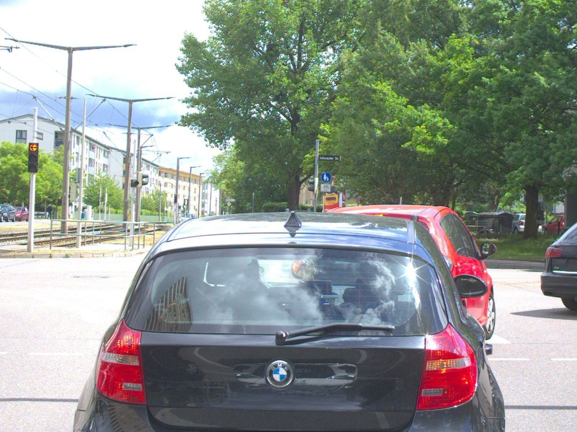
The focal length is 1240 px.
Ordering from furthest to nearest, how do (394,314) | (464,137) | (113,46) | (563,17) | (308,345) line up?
(113,46)
(464,137)
(563,17)
(394,314)
(308,345)

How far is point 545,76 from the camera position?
37.5 m

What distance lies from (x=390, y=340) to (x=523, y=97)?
4181cm

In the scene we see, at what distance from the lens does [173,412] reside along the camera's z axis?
14.6 ft

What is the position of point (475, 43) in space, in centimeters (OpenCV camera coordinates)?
(699, -644, 4627)

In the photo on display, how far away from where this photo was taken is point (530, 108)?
38.5m

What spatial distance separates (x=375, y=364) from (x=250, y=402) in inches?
18.1

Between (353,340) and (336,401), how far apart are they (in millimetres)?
229

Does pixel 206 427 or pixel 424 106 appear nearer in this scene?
pixel 206 427

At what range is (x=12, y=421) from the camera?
828 cm

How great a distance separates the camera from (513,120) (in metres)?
41.7

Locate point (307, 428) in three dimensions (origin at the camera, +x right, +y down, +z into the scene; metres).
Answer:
(0.07, 0.74, 4.31)

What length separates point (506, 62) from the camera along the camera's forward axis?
4467 cm

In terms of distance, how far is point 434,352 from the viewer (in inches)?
173

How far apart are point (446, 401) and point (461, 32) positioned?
159ft

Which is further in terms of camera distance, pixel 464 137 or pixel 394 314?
pixel 464 137

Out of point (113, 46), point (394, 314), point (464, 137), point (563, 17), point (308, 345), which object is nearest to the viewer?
point (308, 345)

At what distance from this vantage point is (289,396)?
432 centimetres

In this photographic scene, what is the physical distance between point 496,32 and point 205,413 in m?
45.3

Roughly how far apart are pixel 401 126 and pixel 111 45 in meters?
22.8

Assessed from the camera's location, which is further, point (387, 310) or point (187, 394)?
point (387, 310)

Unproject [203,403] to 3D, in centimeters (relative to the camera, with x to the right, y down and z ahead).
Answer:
(-30, 66, 438)

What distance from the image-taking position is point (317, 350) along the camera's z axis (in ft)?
14.4
